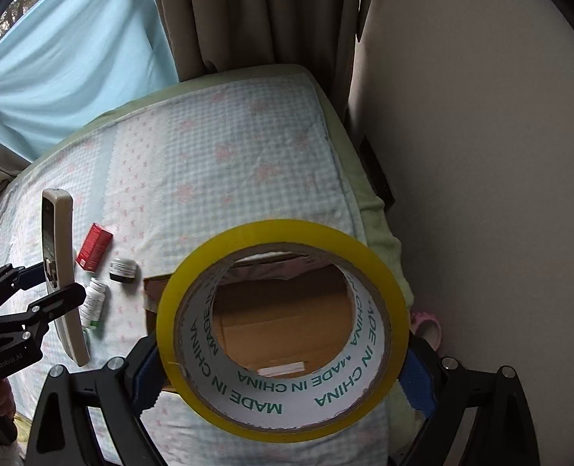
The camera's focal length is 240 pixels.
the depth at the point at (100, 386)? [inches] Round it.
2 in.
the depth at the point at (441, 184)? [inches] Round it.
17 in.
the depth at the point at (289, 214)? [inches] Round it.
17 in.
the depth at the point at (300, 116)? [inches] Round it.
21 in.
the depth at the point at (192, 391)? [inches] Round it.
3 in.
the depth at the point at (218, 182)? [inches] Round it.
18 in.
